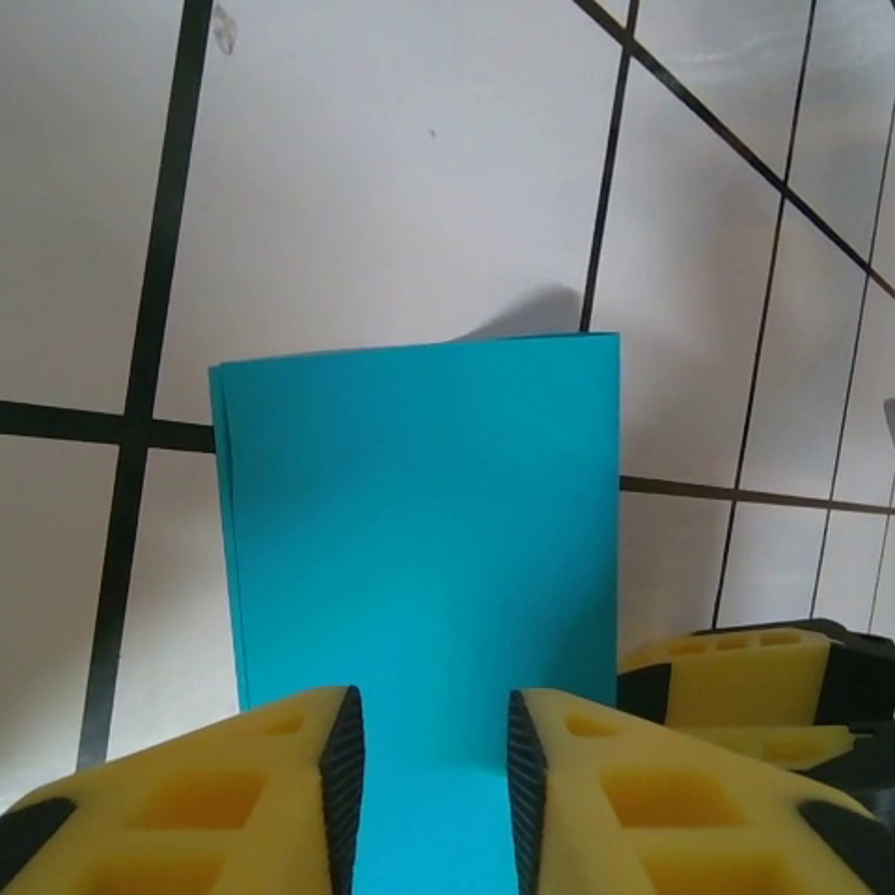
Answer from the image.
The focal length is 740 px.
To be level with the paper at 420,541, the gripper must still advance 47 millimeters.
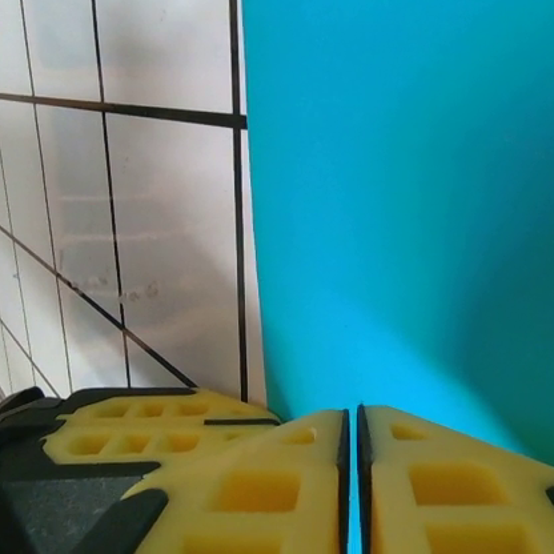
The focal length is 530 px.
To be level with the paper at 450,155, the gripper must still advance 27 millimeters.
